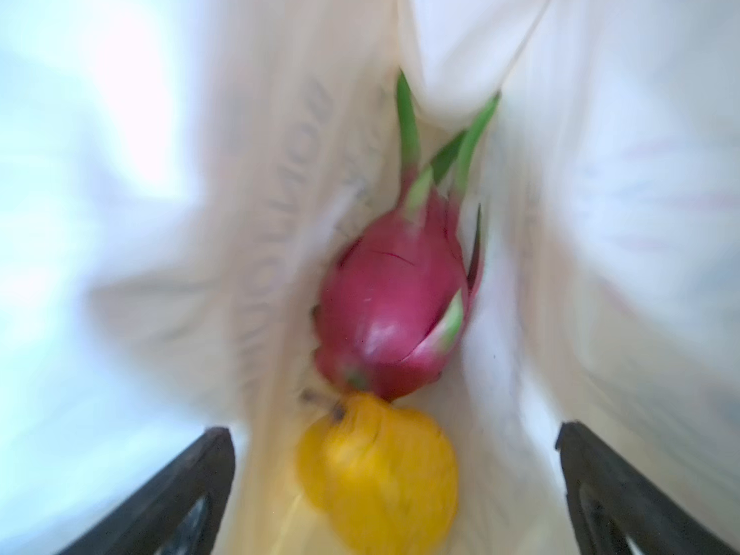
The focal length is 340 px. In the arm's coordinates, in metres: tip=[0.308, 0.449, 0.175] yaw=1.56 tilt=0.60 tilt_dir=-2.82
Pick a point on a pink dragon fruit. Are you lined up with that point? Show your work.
Pink dragon fruit: pixel (398, 289)
Spot straight below the gripper: (427, 371)
Offset right in the image ≈ -0.012 m
Offset up in the image ≈ 0.041 m
Image right, in the arm's axes = (cos(yaw), sin(yaw)) = (cos(1.56), sin(1.56)) = (0.011, 1.000)
Image up, in the arm's axes = (-sin(yaw), cos(yaw)) = (-1.000, 0.011)
Move = offset right × image right + offset up × image up = -0.012 × (0.011, 1.000) + 0.041 × (-1.000, 0.011) = (-0.041, -0.012) m
Target = tip + move = (0.308, 0.449) + (-0.041, -0.012) = (0.267, 0.437) m
Length of the move = √((-0.041)² + (-0.012)²) = 0.043 m
Lined up (within 0.02 m)? 0.043 ≥ 0.02, so no
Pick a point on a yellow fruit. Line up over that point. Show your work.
Yellow fruit: pixel (375, 453)
Spot straight below the gripper: (427, 371)
Offset right in the image ≈ -0.018 m
Offset up in the image ≈ -0.023 m
Image right, in the arm's axes = (cos(yaw), sin(yaw)) = (cos(1.56), sin(1.56)) = (0.011, 1.000)
Image up, in the arm's axes = (-sin(yaw), cos(yaw)) = (-1.000, 0.011)
Move = offset right × image right + offset up × image up = -0.018 × (0.011, 1.000) + (-0.023) × (-1.000, 0.011) = (0.023, -0.018) m
Target = tip + move = (0.308, 0.449) + (0.023, -0.018) = (0.331, 0.431) m
Length of the move = √(0.023² + (-0.018)²) = 0.029 m
Lined up to begin with (within 0.02 m)? 0.029 ≥ 0.02, so no
